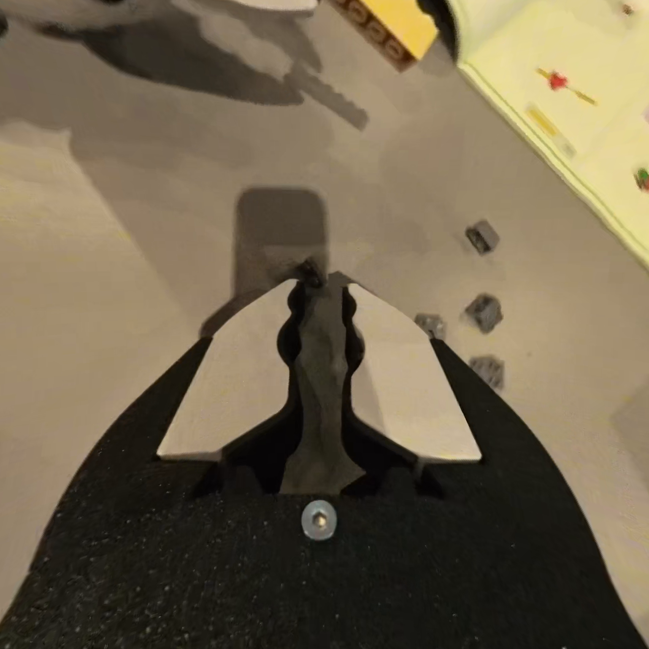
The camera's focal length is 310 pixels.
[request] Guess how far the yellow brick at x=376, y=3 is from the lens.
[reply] 8.8cm
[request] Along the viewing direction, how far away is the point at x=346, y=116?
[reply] 17.4cm
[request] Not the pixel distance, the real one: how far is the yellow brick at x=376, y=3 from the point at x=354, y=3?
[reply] 0.7cm
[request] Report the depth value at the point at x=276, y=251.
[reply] 16.1cm
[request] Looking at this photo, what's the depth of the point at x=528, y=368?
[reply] 18.2cm
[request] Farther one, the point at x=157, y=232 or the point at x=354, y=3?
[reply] the point at x=157, y=232
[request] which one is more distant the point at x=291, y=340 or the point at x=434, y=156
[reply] the point at x=434, y=156
